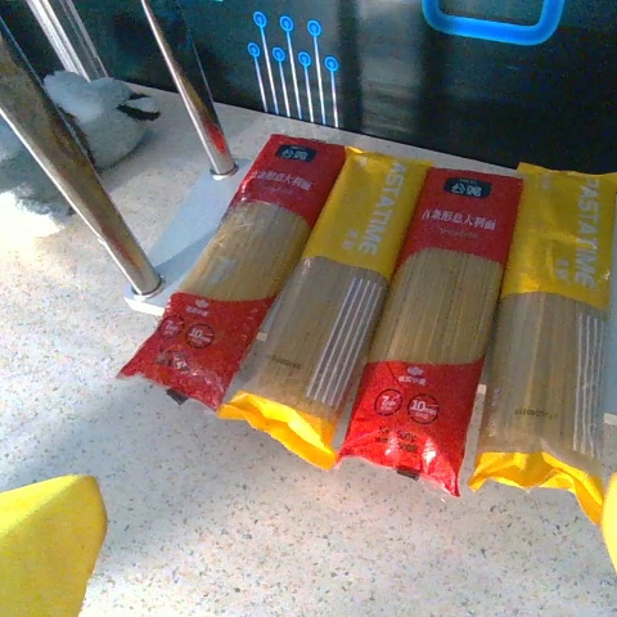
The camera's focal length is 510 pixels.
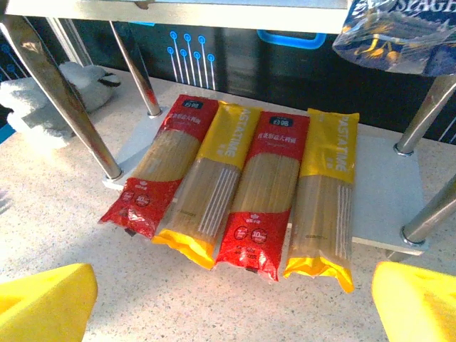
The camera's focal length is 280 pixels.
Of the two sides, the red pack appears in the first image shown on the left.
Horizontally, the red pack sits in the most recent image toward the left.
